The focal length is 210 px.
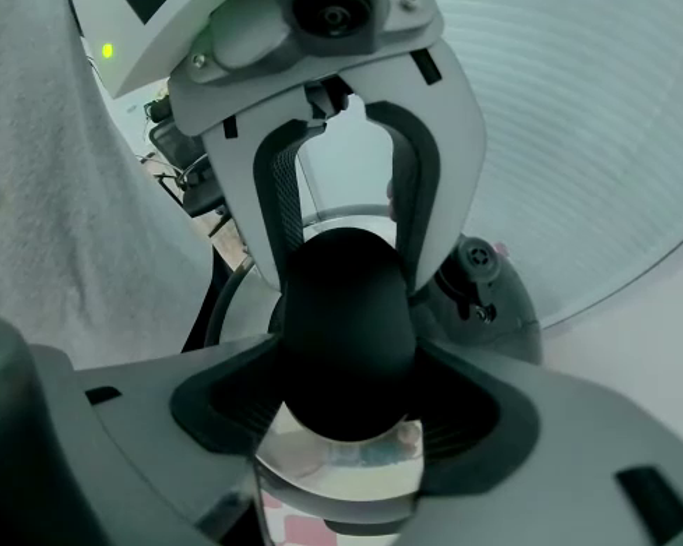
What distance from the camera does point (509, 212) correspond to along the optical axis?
0.334 metres

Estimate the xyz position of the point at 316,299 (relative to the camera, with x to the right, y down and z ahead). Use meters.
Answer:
(-0.013, 0.014, 0.111)

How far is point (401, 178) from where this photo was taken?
91mm

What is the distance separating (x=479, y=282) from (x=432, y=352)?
0.047 meters

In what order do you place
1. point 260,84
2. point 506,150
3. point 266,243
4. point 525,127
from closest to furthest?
point 260,84
point 266,243
point 525,127
point 506,150

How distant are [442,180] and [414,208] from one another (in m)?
0.017

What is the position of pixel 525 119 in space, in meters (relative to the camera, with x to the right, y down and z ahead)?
(0.272, -0.213, 0.195)

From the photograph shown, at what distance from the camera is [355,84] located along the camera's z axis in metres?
0.051

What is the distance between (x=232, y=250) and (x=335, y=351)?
1675 mm

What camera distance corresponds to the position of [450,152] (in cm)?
6.0

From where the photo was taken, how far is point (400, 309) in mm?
106

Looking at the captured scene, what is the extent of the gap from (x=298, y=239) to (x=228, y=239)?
5.727ft

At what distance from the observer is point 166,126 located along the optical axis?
3.505 feet

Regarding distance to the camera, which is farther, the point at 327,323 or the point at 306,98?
the point at 327,323

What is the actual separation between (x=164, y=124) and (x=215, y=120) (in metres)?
1.888

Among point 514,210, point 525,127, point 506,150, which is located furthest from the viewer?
point 514,210

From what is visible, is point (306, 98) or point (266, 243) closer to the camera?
point (306, 98)

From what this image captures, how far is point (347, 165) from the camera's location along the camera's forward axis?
1.859 ft

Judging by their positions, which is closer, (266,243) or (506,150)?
(266,243)

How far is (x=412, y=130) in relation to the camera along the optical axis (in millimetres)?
60

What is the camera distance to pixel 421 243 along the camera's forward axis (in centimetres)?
8.5

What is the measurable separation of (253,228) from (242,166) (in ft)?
0.091

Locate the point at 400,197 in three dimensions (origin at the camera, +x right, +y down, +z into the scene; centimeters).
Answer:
(2.9, -3.6, 9.6)
